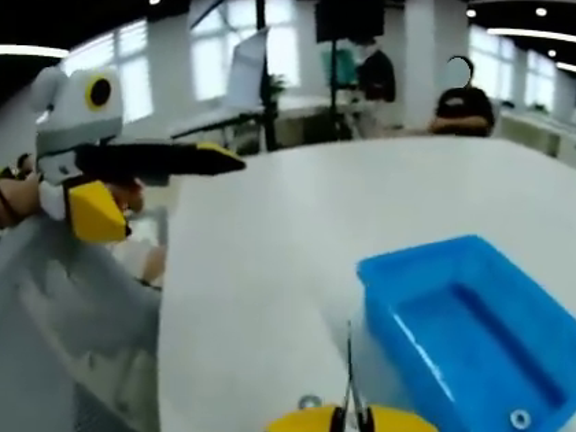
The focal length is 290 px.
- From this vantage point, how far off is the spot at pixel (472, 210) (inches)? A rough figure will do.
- Roughly 15in
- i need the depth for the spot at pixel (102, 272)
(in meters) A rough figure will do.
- Roughly 0.23m
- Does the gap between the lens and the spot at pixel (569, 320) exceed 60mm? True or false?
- True
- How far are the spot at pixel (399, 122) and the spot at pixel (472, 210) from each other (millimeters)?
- Roughly 3979mm
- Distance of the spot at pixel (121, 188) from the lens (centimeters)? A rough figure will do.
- Roughly 23cm
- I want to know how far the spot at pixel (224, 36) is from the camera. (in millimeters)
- Roughly 3249mm
